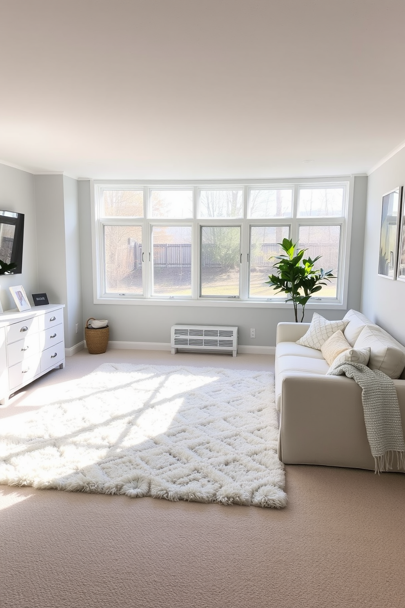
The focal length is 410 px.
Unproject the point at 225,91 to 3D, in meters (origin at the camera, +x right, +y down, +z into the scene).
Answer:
(0.15, -1.32, 2.52)

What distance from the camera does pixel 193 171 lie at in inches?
202

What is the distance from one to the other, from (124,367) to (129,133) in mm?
2783

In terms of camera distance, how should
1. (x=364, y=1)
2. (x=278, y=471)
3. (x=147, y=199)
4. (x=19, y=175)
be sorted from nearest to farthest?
(x=364, y=1), (x=278, y=471), (x=19, y=175), (x=147, y=199)

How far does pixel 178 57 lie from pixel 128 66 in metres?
0.29

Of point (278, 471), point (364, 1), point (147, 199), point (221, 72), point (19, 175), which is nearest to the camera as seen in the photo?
point (364, 1)

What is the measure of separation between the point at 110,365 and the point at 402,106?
4.06m

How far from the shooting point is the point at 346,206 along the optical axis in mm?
5484

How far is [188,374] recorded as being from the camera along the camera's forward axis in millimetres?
4836

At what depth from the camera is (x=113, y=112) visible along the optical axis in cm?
291

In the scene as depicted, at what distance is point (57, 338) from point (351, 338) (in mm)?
3341

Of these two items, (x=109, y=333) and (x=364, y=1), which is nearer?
(x=364, y=1)

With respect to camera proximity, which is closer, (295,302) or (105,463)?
(105,463)

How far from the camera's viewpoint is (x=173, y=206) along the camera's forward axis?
593 cm

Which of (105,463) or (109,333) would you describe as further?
(109,333)

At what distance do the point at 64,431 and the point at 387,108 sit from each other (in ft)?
11.2

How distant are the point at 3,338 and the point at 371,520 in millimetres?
3377

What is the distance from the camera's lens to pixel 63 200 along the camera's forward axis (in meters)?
5.35

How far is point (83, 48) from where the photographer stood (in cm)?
199

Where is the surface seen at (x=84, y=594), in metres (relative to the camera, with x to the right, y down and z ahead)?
(-0.51, 1.26, 1.76)

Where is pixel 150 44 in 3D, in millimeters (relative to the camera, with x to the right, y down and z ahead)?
(-251, -1243, 1948)

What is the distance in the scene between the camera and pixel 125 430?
3330 mm

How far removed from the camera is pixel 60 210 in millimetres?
5371
